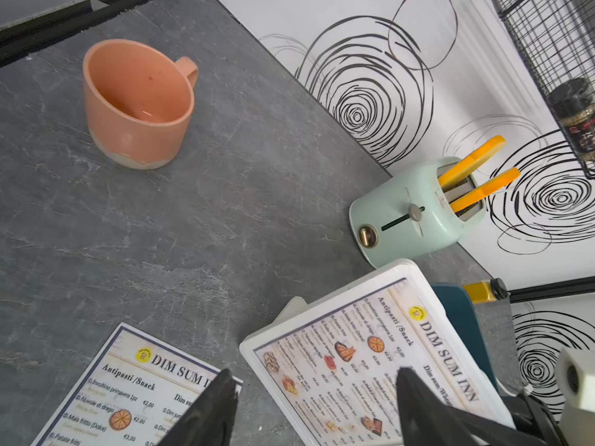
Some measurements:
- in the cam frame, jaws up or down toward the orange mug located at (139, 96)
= up
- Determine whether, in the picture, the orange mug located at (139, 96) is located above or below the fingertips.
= above
